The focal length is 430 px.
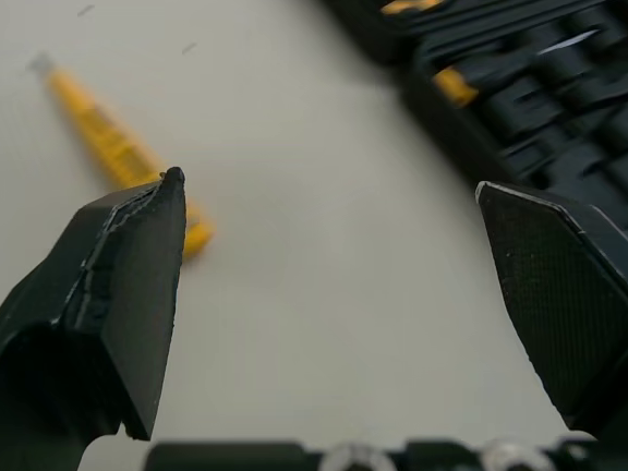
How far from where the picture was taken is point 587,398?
64mm

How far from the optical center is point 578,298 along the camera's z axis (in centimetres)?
6.5

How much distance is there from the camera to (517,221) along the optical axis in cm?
8.4

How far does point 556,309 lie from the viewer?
0.232 feet

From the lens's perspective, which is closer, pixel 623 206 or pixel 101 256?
pixel 101 256

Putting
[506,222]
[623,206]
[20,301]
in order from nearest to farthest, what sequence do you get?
[20,301] < [506,222] < [623,206]

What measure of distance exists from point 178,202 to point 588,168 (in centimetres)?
23.1

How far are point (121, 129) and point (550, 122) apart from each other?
230 millimetres

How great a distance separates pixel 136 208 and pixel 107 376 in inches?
1.08

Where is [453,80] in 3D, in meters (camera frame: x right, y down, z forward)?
(0.077, -0.086, 0.236)

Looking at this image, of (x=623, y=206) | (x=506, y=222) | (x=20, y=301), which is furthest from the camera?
(x=623, y=206)

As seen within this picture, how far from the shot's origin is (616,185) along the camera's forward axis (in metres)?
0.232

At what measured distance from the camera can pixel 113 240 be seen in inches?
2.43

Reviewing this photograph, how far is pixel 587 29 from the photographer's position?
0.284 meters

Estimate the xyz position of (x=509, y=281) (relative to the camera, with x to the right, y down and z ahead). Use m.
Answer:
(0.039, 0.009, 0.086)

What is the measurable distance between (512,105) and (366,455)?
0.234 m

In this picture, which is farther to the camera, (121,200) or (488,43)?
(488,43)

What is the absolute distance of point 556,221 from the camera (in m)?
0.070

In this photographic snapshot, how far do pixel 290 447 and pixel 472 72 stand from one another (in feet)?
0.805

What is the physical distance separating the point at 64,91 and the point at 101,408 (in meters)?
0.196

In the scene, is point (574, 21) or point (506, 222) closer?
point (506, 222)

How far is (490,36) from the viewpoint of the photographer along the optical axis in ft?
0.851

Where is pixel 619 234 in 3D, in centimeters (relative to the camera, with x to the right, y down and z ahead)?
(4.7, 0.0, 6.6)
